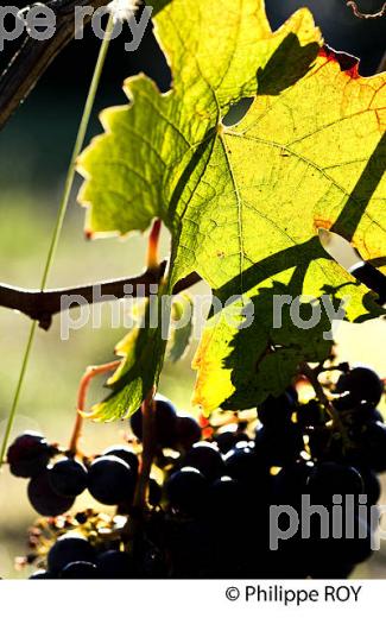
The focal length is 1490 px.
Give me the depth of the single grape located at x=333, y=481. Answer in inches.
16 inches
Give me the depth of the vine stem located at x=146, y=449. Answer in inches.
17 inches
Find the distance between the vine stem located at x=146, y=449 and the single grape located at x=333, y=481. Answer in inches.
2 inches
